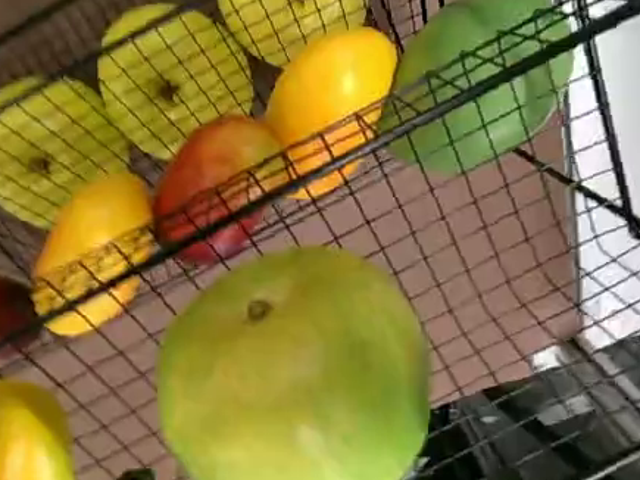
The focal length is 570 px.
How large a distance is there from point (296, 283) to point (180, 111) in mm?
273

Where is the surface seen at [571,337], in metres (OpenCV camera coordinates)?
(0.314, 0.122, 0.684)

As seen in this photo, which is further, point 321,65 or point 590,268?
point 590,268

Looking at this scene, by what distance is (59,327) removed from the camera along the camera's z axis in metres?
0.364

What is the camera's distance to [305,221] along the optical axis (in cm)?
58.0

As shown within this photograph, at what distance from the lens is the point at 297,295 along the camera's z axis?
0.182 meters

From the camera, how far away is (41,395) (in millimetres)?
272

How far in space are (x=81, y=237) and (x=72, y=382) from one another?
0.332 m

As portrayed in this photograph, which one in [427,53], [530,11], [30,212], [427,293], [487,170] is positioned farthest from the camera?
[427,293]

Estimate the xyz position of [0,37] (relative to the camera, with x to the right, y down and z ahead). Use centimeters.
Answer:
(-24.6, -15.6, 46.5)

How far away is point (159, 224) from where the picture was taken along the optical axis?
10.23 inches

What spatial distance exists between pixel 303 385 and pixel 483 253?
1.603 ft

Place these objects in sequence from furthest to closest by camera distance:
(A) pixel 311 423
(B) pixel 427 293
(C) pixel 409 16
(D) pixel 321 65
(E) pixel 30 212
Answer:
1. (B) pixel 427 293
2. (C) pixel 409 16
3. (E) pixel 30 212
4. (D) pixel 321 65
5. (A) pixel 311 423

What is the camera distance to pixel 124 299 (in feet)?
1.253

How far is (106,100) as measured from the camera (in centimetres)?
41.8

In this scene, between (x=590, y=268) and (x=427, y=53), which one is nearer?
(x=427, y=53)

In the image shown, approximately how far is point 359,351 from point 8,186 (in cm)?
35.1

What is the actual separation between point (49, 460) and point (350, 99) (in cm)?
22.6

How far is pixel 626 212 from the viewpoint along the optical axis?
8.63 inches

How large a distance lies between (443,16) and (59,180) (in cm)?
29.9

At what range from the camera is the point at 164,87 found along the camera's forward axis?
0.412 m

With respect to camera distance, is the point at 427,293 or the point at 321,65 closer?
the point at 321,65

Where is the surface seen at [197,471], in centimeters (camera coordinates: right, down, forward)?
(-4.0, 7.7, 18.8)
